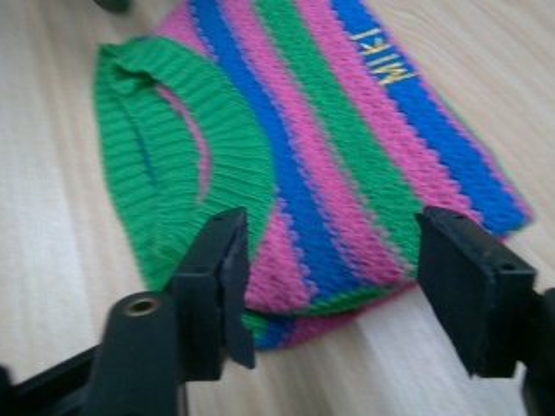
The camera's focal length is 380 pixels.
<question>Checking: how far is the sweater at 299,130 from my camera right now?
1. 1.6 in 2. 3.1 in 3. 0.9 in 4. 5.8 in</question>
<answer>4. 5.8 in</answer>
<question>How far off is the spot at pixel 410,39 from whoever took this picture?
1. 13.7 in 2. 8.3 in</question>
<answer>2. 8.3 in</answer>
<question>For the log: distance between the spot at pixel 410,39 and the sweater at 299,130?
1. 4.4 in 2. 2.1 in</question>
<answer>1. 4.4 in</answer>
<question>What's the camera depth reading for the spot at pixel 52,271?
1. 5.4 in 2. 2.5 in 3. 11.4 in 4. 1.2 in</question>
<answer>1. 5.4 in</answer>
